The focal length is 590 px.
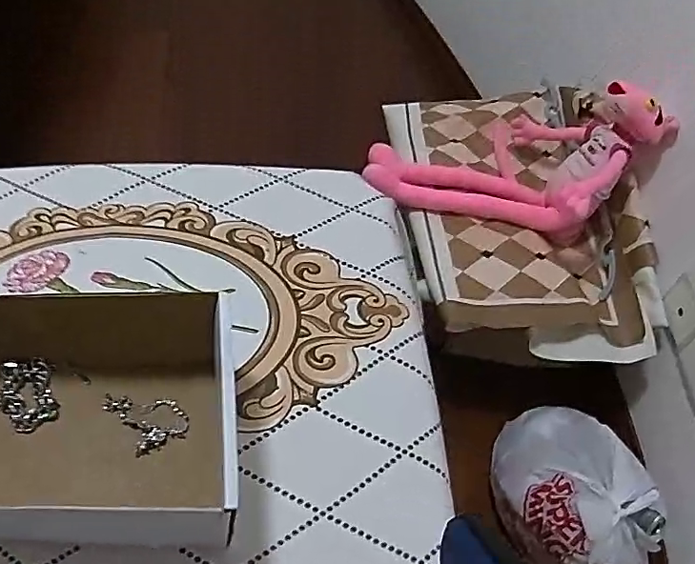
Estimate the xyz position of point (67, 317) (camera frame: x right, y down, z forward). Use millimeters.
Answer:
(-153, 18, 297)

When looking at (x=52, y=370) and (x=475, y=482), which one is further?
(x=475, y=482)

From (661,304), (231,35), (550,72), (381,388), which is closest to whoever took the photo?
(381,388)

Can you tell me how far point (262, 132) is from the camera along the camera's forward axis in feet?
4.113

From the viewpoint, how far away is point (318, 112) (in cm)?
134.4

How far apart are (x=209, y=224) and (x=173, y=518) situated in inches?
9.74

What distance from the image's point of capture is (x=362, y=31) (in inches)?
66.12

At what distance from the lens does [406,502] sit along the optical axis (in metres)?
0.321

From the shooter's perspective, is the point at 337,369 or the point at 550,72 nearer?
the point at 337,369

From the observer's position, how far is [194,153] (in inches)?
46.06

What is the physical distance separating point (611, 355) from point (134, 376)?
0.651 m

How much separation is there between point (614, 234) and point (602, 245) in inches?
1.02

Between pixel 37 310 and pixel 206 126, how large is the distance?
1.024m

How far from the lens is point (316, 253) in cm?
42.9

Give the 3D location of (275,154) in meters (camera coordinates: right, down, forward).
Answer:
(-0.144, -0.267, 1.211)

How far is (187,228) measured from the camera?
1.387 feet

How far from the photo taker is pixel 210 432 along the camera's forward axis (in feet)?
1.058

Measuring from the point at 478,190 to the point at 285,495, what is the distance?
65.5 centimetres

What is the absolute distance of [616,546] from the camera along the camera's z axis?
62.4 centimetres

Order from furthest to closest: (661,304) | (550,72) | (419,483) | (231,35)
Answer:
(231,35), (550,72), (661,304), (419,483)

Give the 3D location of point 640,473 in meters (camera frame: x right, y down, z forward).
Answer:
(0.399, 0.229, 0.679)

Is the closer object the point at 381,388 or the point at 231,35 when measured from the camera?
the point at 381,388

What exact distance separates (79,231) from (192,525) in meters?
0.255
